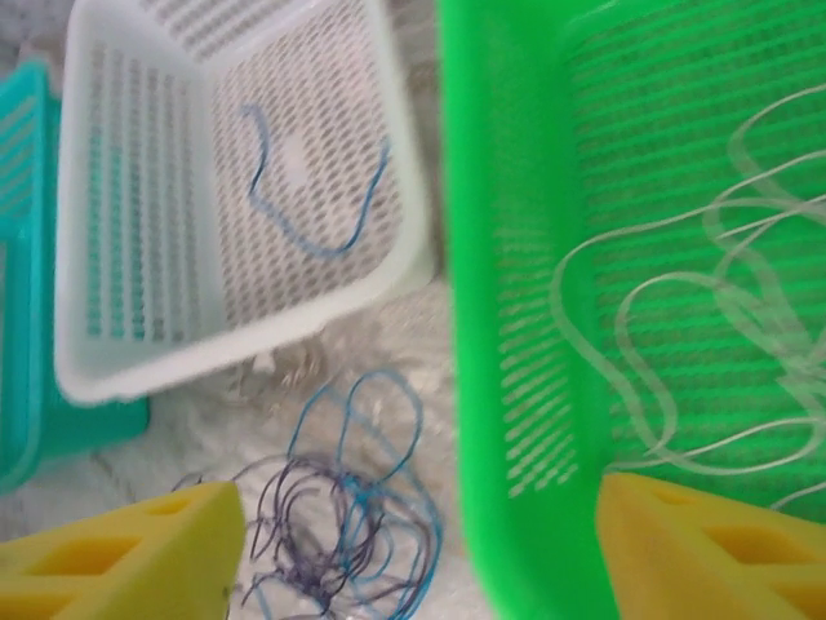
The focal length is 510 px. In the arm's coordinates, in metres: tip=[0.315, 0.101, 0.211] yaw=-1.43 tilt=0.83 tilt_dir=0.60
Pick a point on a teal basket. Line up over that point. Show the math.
Teal basket: at (41, 426)
Where the gripper would land: (577, 469)
Offset right in the image ≈ -0.305 m
Offset up in the image ≈ 0.030 m
Image right, in the arm's axes = (cos(yaw), sin(yaw)) = (cos(-1.43), sin(-1.43)) = (0.140, -0.990)
Image up, in the arm's axes = (-sin(yaw), cos(yaw)) = (0.990, 0.140)
Move = offset right · image right + offset up · image up = -0.305 · (0.140, -0.990) + 0.030 · (0.990, 0.140) = (-0.013, 0.306) m
Target = tip + move = (0.315, 0.101) + (-0.013, 0.306) = (0.302, 0.407) m
Distance to move = √((-0.013)² + 0.306²) = 0.306 m
Lined up before moving (within 0.02 m)? 0.306 ≥ 0.02, so no
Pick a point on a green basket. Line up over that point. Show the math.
Green basket: at (595, 113)
Where the gripper would land: (577, 469)
Offset right in the image ≈ 0.029 m
Offset up in the image ≈ 0.198 m
Image right, in the arm's axes = (cos(yaw), sin(yaw)) = (cos(-1.43), sin(-1.43)) = (0.140, -0.990)
Image up, in the arm's axes = (-sin(yaw), cos(yaw)) = (0.990, 0.140)
Move = offset right · image right + offset up · image up = 0.029 · (0.140, -0.990) + 0.198 · (0.990, 0.140) = (0.200, -0.001) m
Target = tip + move = (0.315, 0.101) + (0.200, -0.001) = (0.515, 0.100) m
Distance to move = √(0.200² + (-0.001)²) = 0.200 m
Lined up before moving (within 0.02 m)? 0.200 ≥ 0.02, so no
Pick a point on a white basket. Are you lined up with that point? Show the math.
White basket: at (182, 283)
Where the gripper would land: (577, 469)
Offset right in the image ≈ -0.280 m
Offset up in the image ≈ 0.140 m
Image right, in the arm's axes = (cos(yaw), sin(yaw)) = (cos(-1.43), sin(-1.43)) = (0.140, -0.990)
Image up, in the arm's axes = (-sin(yaw), cos(yaw)) = (0.990, 0.140)
Move = offset right · image right + offset up · image up = -0.280 · (0.140, -0.990) + 0.140 · (0.990, 0.140) = (0.099, 0.297) m
Target = tip + move = (0.315, 0.101) + (0.099, 0.297) = (0.414, 0.398) m
Distance to move = √(0.099² + 0.297²) = 0.313 m
Lined up (within 0.02 m)? 0.313 ≥ 0.02, so no
